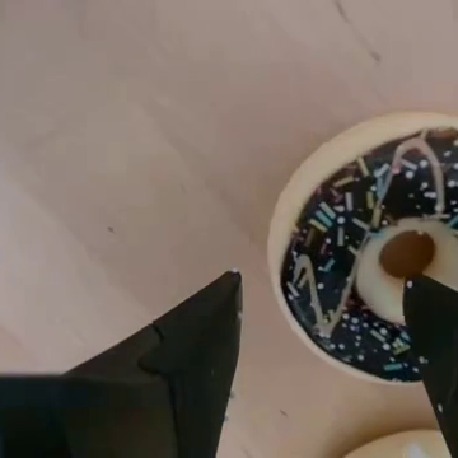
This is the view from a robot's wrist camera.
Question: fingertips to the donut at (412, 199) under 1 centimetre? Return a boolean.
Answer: false

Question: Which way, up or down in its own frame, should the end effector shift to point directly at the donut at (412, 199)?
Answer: up

